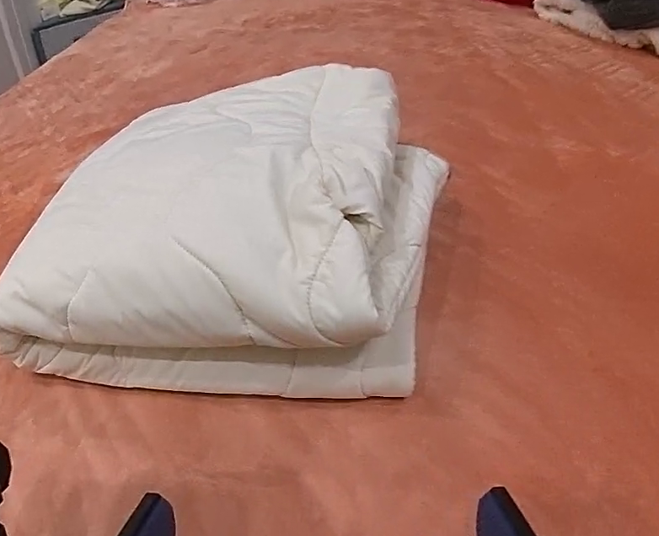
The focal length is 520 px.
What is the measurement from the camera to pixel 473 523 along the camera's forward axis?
0.224 meters

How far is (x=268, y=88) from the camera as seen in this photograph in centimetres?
39.2

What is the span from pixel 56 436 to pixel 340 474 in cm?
17.4

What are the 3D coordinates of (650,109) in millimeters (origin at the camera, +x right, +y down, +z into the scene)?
(469, -256, 638)

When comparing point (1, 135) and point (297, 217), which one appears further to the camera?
point (1, 135)

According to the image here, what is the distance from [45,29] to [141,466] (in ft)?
6.679

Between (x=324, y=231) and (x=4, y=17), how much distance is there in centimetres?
197.3

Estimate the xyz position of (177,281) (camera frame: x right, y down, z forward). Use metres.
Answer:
(-0.074, 0.005, 0.246)

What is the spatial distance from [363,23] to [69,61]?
611 millimetres

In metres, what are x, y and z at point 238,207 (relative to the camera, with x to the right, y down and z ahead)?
(-0.046, -0.031, 0.259)

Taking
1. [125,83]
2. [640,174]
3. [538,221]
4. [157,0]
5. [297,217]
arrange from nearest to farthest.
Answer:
[297,217]
[538,221]
[640,174]
[125,83]
[157,0]

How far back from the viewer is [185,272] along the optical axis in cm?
24.5

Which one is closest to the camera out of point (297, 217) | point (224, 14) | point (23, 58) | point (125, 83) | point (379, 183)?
point (297, 217)

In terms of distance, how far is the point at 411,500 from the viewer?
0.775ft

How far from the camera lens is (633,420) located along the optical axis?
0.851 ft

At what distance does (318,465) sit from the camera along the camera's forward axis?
9.99 inches

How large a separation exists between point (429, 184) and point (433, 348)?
0.108m

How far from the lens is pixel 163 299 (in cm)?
24.7

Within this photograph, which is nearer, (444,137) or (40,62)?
(444,137)

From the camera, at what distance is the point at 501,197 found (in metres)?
0.439

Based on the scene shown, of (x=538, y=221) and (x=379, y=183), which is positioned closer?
(x=379, y=183)

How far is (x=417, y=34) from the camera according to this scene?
33.79 inches

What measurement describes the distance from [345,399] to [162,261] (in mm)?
127
